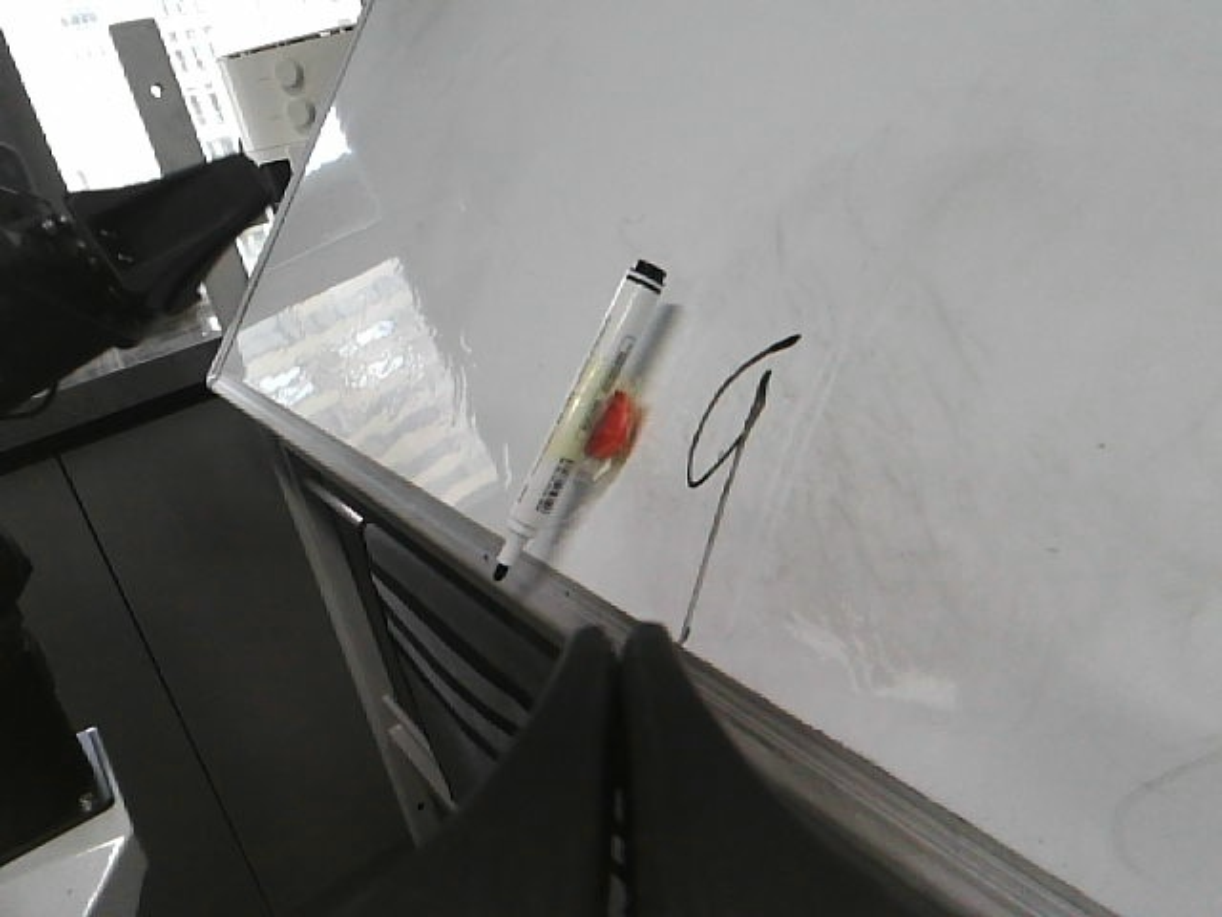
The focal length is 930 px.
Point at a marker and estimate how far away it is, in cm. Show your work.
Position in the image: (634, 304)
Opposite edges: (501, 580), (653, 265)
Apparent size = sqrt((653 - 501)^2 + (580 - 265)^2) = 350 px
Physical size: about 13.7 cm
Distance from the camera = focal length * physical size / apparent size = 930 * 13.7 / 350 = 36.4 cm
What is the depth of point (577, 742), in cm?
8.5
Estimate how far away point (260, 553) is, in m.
1.199
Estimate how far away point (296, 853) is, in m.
1.299
